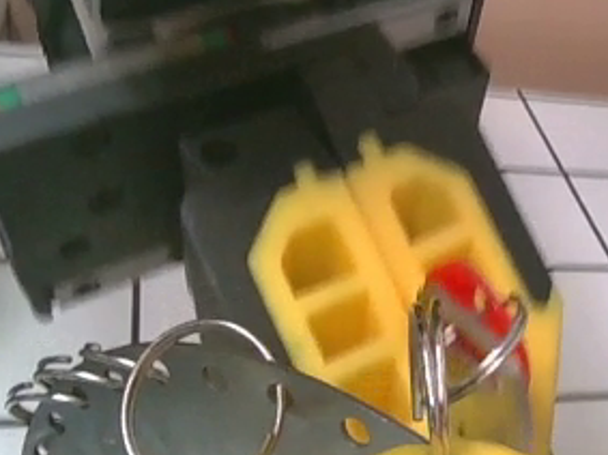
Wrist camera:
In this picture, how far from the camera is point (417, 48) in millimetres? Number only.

170

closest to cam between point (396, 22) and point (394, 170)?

point (394, 170)

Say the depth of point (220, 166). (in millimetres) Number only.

138

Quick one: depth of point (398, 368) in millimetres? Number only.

126

